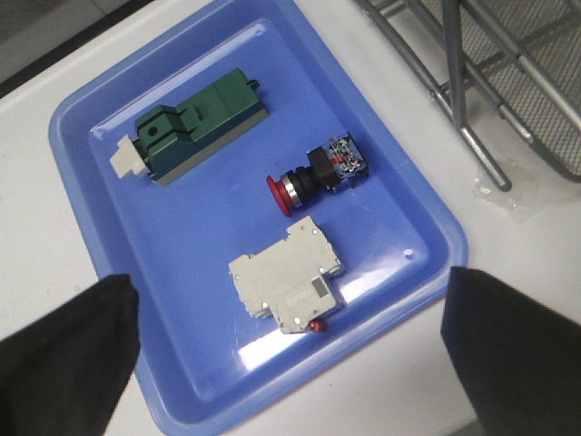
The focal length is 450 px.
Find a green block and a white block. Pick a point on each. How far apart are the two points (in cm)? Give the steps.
Green block: at (195, 123), depth ≈ 37.1 cm
White block: at (291, 286), depth ≈ 31.1 cm
Offset in the image plane ≈ 14.6 cm
Depth offset = 37.1 - 31.1 = 6.0 cm
Total distance = sqrt(offset in the image plane^2 + depth offset^2) = sqrt(14.6^2 + 6.0^2) = 15.8 cm
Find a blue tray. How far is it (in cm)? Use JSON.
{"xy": [82, 127], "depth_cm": 42.3}
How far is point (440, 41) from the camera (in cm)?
29.3
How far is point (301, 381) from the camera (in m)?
0.30
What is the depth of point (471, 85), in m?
0.36
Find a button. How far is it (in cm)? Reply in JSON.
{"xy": [315, 175], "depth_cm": 34.0}
